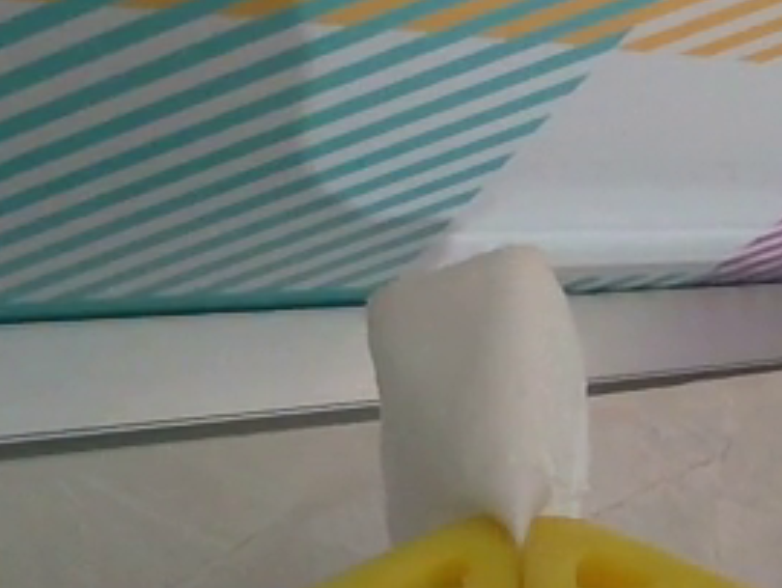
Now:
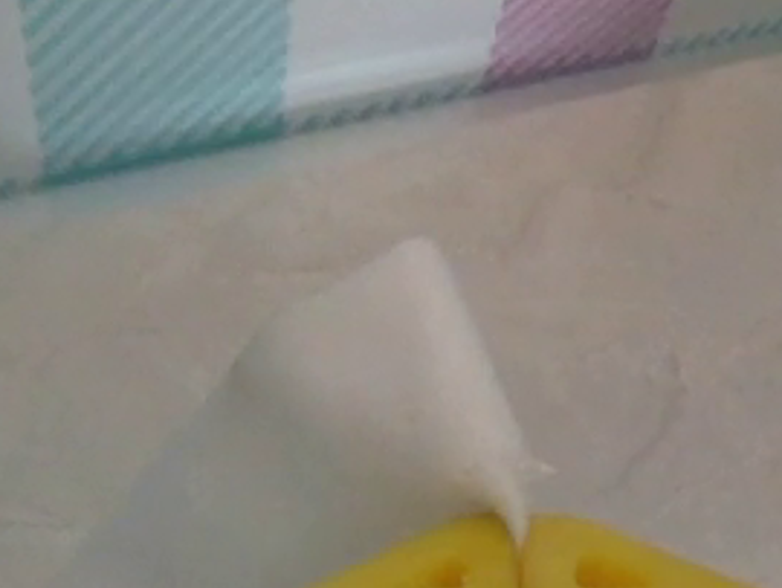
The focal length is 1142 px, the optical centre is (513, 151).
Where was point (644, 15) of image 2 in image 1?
out of view
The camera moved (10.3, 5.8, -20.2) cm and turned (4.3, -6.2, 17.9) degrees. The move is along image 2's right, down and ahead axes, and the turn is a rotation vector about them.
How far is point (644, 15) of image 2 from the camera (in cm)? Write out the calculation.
Match in image 1: out of view, so can't triangulate
Depth ≈ 49.4 cm
